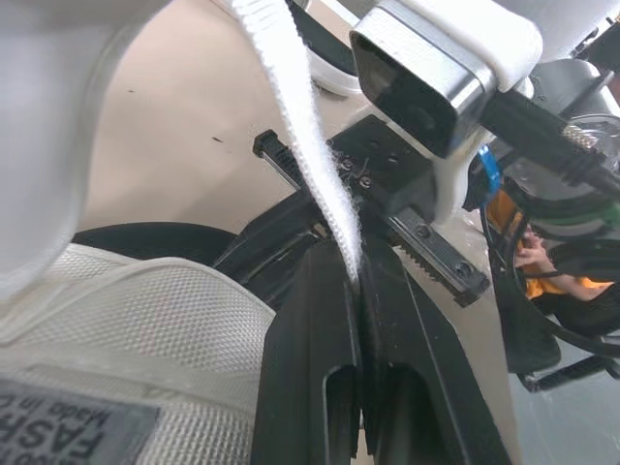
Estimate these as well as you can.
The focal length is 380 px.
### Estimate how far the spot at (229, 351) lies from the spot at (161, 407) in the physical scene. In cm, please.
About 1.9 cm

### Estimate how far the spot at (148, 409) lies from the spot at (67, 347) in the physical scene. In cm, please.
About 2.3 cm

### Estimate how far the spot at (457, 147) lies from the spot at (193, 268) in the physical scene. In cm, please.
About 8.7 cm

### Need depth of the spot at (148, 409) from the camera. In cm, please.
About 6.9 cm

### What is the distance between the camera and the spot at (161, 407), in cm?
About 7.0 cm

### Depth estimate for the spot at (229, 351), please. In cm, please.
About 8.6 cm

